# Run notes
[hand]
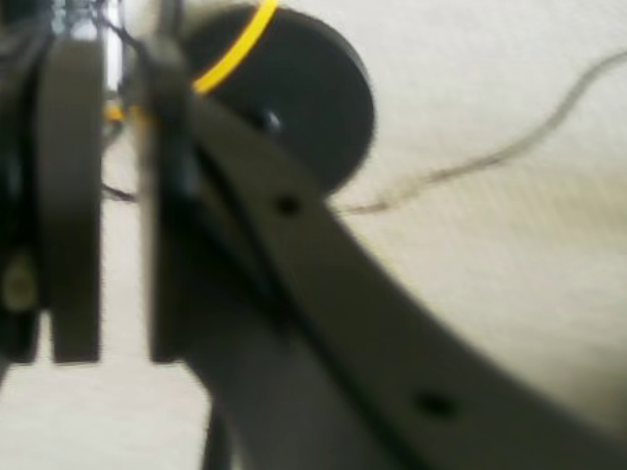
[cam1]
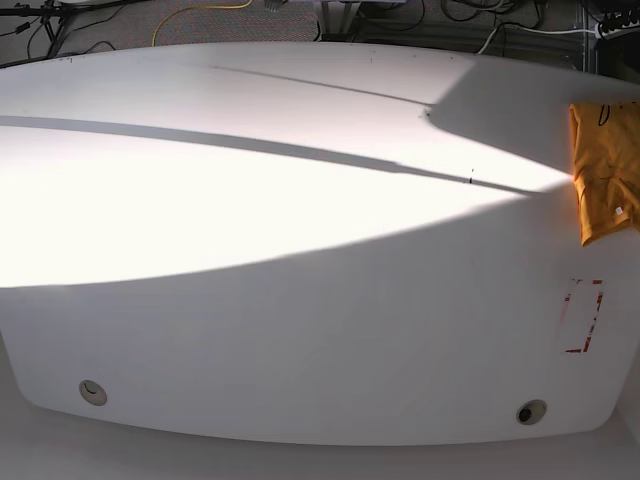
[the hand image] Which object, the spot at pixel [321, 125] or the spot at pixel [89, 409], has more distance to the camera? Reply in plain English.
The spot at pixel [89, 409] is further.
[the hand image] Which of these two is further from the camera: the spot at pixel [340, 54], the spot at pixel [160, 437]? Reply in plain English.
The spot at pixel [160, 437], it's more distant.
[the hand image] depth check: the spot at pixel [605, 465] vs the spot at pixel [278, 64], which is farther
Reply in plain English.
The spot at pixel [278, 64] sits farther back.
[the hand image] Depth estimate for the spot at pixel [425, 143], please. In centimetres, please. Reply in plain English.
Roughly 73.3 cm.
